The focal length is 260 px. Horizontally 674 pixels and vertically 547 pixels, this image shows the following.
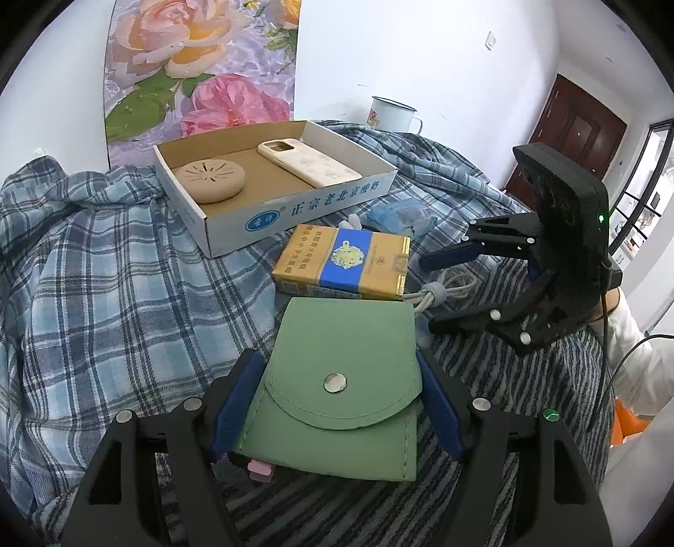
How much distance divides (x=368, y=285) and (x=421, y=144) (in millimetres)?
480

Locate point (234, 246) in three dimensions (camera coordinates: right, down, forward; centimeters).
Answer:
(-8.0, -2.9, 18.9)

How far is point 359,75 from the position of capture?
45.9 centimetres

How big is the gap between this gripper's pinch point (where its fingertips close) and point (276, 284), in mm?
68

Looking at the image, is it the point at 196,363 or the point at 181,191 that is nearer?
the point at 196,363

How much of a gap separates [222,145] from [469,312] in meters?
0.336

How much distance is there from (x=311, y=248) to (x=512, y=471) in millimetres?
206

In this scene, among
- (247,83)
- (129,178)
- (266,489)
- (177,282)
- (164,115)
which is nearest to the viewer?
(266,489)

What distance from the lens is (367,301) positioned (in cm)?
14.2

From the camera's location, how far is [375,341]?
0.392ft

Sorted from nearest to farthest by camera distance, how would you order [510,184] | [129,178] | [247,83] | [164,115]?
[129,178] < [164,115] < [247,83] < [510,184]

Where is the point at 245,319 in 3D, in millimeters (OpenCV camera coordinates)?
(-59, 23, 157)

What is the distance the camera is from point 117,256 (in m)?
0.162

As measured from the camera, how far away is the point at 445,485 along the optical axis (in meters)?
0.093

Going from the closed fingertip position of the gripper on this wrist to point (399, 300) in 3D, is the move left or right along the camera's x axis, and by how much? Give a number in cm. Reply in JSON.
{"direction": "right", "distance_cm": 3.8}

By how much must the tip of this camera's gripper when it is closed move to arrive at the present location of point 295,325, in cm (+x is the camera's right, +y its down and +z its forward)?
(-2.1, -1.4, 0.0)

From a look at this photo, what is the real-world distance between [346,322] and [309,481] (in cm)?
8.0

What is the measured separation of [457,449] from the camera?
0.202 feet

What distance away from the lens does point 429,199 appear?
34.4 cm

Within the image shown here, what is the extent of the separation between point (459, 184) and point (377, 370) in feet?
1.237

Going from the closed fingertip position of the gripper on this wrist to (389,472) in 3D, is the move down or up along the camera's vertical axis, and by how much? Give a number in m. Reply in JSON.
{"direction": "down", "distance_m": 0.032}

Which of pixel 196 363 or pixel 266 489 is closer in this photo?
pixel 266 489

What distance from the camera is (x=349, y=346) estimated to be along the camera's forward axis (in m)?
0.118

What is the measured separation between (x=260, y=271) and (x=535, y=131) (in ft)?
13.218

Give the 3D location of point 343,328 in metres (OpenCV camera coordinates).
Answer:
(0.003, 0.022, 0.127)

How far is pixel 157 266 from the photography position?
0.550 ft

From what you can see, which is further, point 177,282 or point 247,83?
point 247,83
